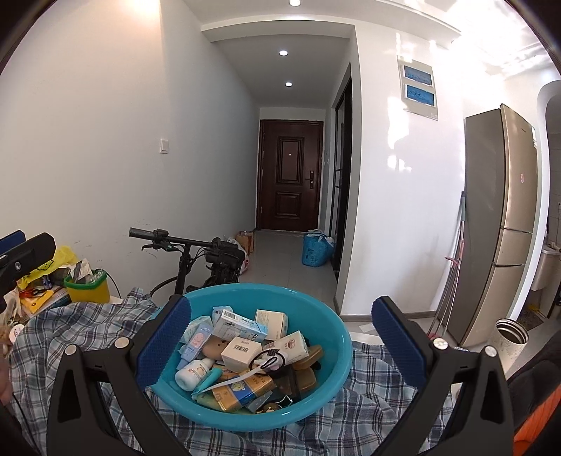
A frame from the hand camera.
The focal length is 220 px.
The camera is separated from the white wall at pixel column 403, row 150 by 1.23m.
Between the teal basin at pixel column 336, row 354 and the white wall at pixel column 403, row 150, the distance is 1.43m.
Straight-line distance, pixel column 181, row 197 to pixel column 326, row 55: 2.01m.
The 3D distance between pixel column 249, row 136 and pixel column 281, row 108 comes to 1.07m.
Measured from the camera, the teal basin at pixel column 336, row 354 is 0.29m away.
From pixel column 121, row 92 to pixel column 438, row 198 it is 2.10m.
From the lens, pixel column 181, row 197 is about 1.49m away.
